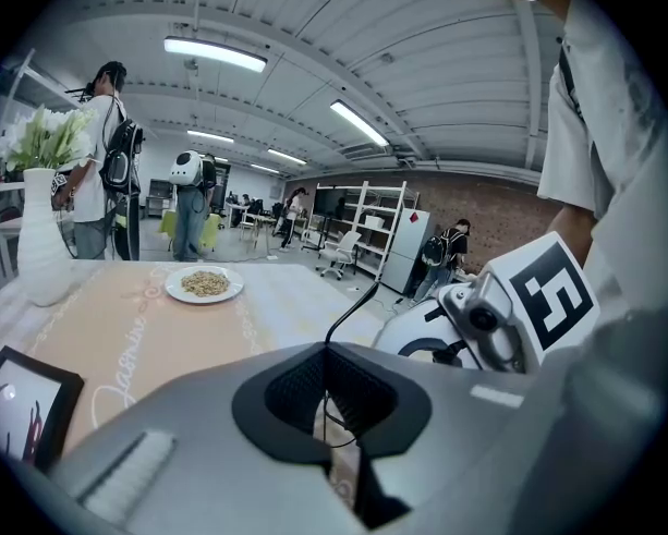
pixel 371,168 depth value: 4.1m
straight-line distance pixel 391,213 to pixel 371,168: 1.8m
pixel 422,241 depth: 2.7m
